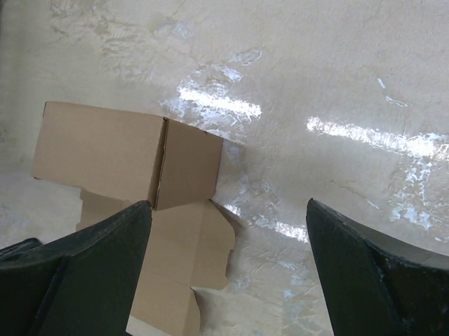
| fingertip-to-paper box at (133, 157) lateral offset | 0.061 m to the left |
| the paper box at (133, 157) forward offset from the gripper tips along the gripper's pointing direction | 0.040 m |
